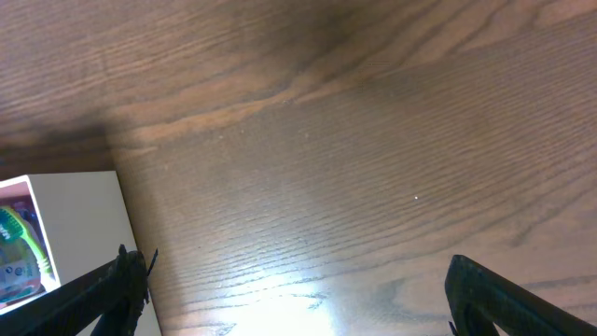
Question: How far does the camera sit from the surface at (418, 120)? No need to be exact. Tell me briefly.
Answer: Maybe 28 cm.

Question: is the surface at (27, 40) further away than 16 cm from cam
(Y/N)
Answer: Y.

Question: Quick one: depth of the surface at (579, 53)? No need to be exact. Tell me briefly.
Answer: 26 cm or so.

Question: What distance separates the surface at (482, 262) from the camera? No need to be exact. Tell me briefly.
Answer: 27 cm, roughly.

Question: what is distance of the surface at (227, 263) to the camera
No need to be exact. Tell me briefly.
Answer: Maybe 29 cm.

